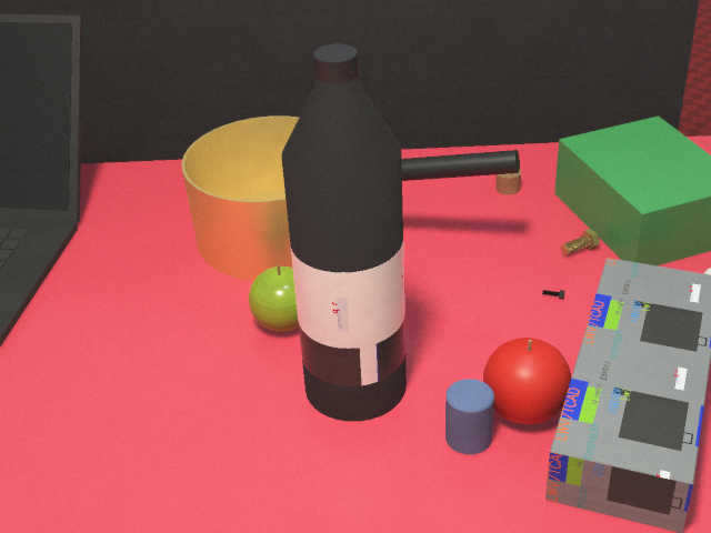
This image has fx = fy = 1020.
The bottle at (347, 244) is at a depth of 74.2 centimeters.
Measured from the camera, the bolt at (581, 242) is 101.8 centimeters away.
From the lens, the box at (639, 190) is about 98.7 centimeters away.
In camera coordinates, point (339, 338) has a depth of 79.6 centimeters.
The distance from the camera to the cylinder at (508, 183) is 111.0 centimeters.
